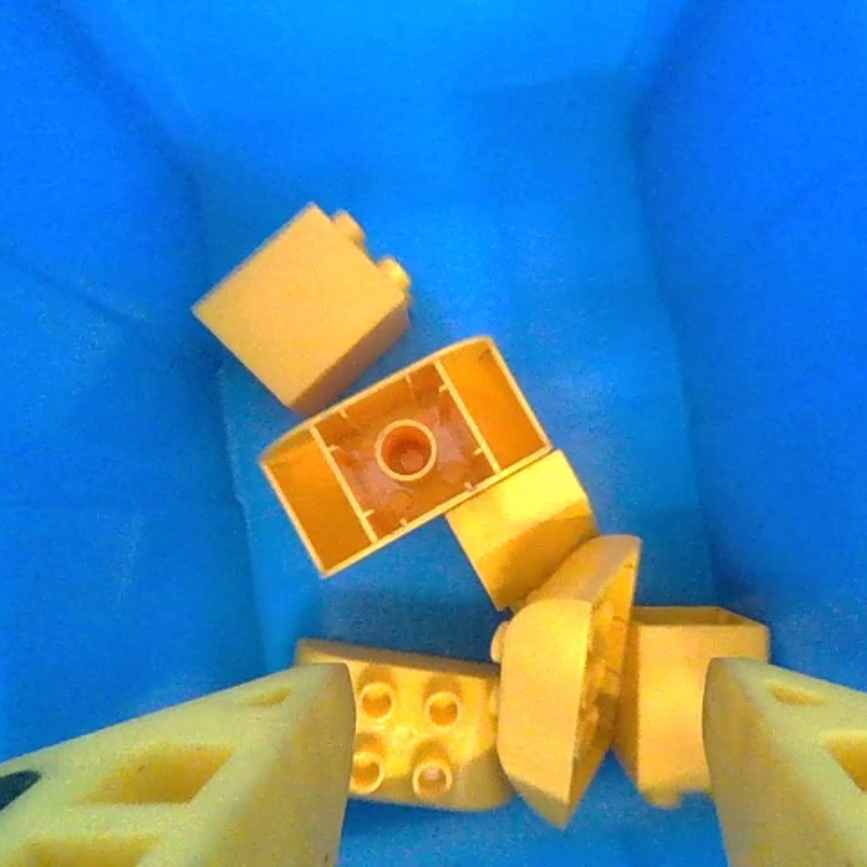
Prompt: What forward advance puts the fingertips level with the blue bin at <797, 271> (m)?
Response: 0.070 m.

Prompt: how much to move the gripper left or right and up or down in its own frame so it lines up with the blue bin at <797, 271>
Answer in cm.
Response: Right 5.3 cm; up 4.1 cm.

